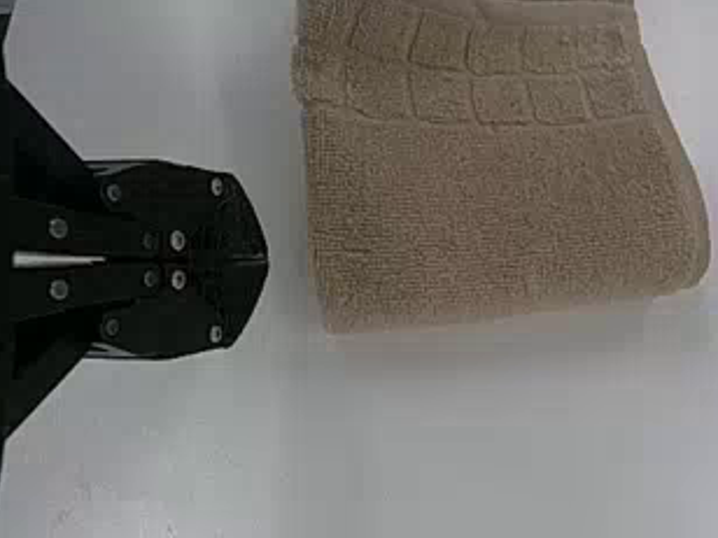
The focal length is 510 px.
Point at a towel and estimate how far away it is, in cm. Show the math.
Pixel: (495, 213)
Edge pixels: (308, 156), (670, 125)
Apparent size = sqrt((670 - 308)^2 + (156 - 125)^2) = 363 px
Real size ≈ 17.9 cm
Depth = focal length * real size / apparent size = 510 * 17.9 / 363 = 25.1 cm
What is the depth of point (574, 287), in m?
0.23
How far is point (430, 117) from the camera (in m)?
0.24
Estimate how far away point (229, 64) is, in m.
0.27
